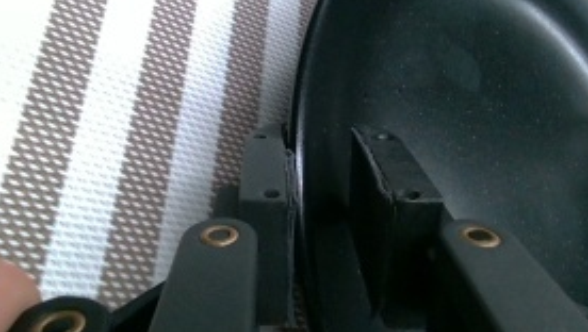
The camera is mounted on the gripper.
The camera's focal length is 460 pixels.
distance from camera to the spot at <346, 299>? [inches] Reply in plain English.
The spot at <346, 299> sits 3.7 inches from the camera.
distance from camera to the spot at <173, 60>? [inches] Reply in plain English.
The spot at <173, 60> sits 4.7 inches from the camera.
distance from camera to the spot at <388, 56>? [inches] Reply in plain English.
The spot at <388, 56> sits 6.1 inches from the camera.
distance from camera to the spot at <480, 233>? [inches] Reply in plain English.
The spot at <480, 233> sits 2.8 inches from the camera.
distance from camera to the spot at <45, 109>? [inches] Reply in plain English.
The spot at <45, 109> sits 3.9 inches from the camera.
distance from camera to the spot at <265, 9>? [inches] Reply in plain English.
The spot at <265, 9> sits 5.5 inches from the camera.
